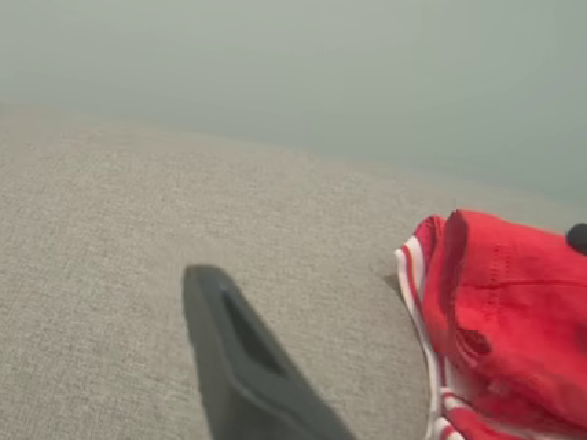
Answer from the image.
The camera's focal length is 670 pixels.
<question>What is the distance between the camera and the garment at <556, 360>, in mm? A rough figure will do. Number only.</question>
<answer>325</answer>
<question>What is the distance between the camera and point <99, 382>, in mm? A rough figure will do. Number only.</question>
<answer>278</answer>
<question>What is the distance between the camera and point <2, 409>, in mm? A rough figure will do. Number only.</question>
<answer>252</answer>
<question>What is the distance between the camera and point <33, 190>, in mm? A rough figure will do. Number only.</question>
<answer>407</answer>
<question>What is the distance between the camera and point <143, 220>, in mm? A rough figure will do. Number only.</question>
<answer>401</answer>
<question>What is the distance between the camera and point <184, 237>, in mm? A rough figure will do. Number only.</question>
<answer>396</answer>
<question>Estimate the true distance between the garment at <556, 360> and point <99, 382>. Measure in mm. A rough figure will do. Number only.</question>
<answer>189</answer>
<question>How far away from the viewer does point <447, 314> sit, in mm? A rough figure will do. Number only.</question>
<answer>350</answer>
